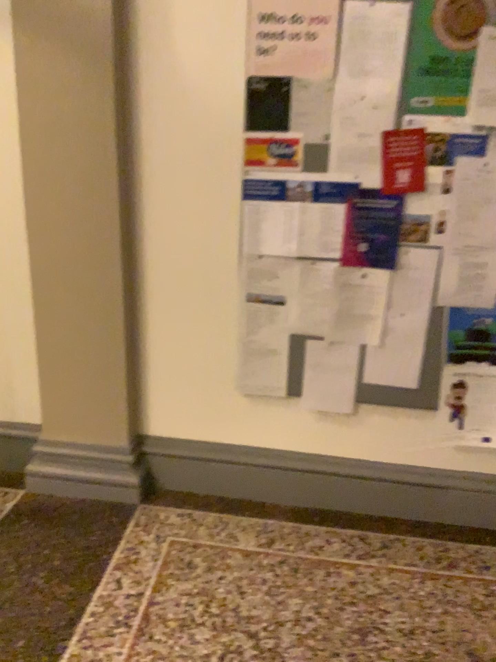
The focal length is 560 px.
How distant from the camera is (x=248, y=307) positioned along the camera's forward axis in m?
2.17

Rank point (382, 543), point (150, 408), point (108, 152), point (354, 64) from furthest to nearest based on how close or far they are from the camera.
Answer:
1. point (150, 408)
2. point (382, 543)
3. point (108, 152)
4. point (354, 64)

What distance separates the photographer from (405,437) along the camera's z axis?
227 cm

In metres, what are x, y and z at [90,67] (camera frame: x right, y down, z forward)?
(-0.53, -0.87, 1.90)

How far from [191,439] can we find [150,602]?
0.70 meters

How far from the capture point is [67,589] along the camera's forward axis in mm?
1879

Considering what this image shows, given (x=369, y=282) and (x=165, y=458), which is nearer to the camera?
(x=369, y=282)

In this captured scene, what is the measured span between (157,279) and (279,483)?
39.3 inches

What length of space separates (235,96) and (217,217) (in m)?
0.43

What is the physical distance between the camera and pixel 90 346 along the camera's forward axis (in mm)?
2219

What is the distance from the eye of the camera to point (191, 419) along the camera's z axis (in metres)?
2.37

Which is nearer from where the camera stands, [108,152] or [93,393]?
[108,152]

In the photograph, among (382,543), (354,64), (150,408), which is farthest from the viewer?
(150,408)

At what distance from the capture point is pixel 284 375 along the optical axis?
2219 millimetres

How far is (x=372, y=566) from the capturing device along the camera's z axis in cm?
201

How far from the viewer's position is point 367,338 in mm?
2107

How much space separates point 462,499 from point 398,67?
5.43 ft

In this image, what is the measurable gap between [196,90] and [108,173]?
427mm

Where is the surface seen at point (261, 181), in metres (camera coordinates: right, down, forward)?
(0.05, -0.51, 2.01)

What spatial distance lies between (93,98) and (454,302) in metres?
1.47

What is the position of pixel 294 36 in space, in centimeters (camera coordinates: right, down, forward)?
(16, -95, 185)

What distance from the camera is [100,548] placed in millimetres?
2064

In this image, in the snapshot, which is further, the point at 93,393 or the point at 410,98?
the point at 93,393
